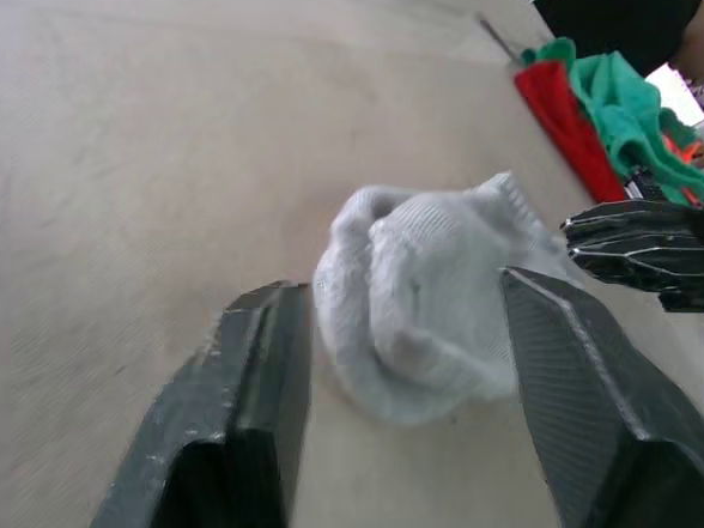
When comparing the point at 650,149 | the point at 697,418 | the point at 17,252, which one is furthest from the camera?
the point at 650,149

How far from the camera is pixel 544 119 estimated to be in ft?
1.252

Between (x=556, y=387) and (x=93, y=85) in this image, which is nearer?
(x=556, y=387)

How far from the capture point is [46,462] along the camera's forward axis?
0.269 feet

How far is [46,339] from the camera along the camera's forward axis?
0.300 feet

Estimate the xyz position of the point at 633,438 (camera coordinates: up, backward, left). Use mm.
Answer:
(-21, -56, -34)

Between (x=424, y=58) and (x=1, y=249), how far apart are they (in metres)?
0.252

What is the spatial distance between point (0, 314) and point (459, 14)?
0.382 metres

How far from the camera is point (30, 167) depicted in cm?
10.6

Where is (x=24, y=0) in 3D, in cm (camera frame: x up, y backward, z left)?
(7.0, -12.6, 8.7)

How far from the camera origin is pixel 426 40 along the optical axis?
300mm

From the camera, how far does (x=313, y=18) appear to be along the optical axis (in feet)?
0.718

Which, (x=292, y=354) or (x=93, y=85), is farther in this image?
(x=93, y=85)

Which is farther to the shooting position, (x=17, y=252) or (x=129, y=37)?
(x=129, y=37)

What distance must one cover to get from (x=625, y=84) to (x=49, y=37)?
50.1cm

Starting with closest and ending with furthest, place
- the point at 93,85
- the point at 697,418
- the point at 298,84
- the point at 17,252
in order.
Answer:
the point at 697,418, the point at 17,252, the point at 93,85, the point at 298,84

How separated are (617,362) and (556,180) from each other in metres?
0.304

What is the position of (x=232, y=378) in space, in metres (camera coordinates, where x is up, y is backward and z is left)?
(-0.016, -0.064, 0.016)

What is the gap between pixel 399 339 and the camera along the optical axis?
11.6 cm

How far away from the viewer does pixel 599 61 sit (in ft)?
1.672

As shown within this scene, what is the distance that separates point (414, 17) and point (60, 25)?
0.234 m

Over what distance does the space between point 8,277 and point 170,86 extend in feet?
0.253

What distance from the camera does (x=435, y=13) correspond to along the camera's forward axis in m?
0.336
